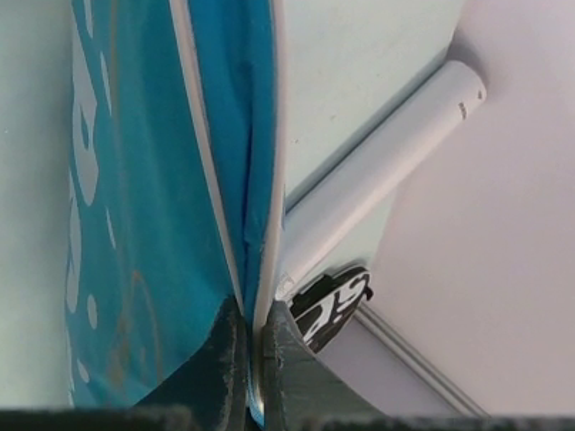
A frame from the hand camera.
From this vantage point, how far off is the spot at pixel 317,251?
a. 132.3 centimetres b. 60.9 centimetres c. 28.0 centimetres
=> b
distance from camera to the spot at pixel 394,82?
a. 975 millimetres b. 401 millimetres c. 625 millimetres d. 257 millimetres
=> c
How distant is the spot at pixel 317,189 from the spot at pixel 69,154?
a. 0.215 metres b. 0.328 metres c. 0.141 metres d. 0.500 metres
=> b
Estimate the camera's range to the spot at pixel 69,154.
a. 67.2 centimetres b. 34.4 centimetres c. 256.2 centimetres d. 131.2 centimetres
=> b
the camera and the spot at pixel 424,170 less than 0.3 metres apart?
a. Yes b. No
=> b
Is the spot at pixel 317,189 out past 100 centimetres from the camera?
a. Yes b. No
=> b
